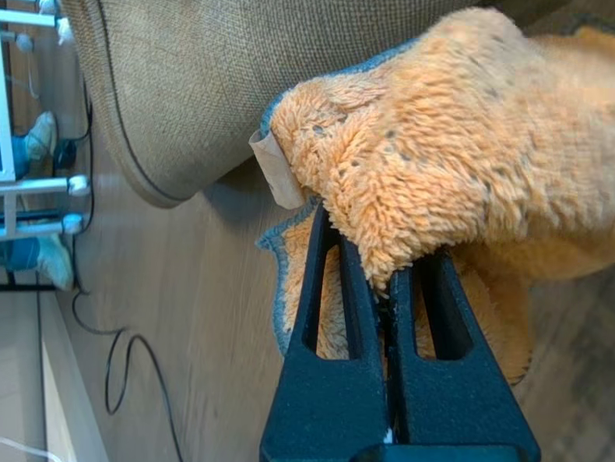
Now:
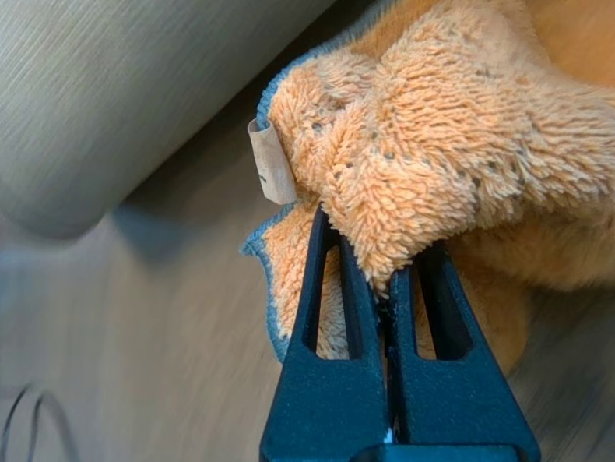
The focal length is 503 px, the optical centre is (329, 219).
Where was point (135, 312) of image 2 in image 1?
[222, 267]
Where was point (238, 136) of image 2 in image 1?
hidden
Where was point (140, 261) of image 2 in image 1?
[228, 228]
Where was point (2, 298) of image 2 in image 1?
[100, 253]
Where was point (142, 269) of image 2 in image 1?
[229, 234]
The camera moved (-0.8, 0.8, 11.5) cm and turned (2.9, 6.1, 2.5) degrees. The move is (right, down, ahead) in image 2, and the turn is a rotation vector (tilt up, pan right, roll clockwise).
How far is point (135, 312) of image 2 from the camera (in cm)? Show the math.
In image 1: (222, 267)
Lens distortion: small
Corrected for the turn = (222, 267) rotated by (-2.9, -6.1, -2.5) degrees = (166, 301)
Disparity in x = 166 - 135 = 31 px
Pixels from centre = 166 - 329 = -163 px
Depth = (focal length * move right - pixels from centre * move ahead) / disparity = (503 * (-0.8) - (-163) * 11.5) / 31 = (-402.4 - (-1874.5)) / 31 = 1472.1 / 31 = 47.5 cm
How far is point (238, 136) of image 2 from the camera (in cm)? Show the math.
In image 1: hidden, so can't triangulate
Estimated depth: about 31.2 cm
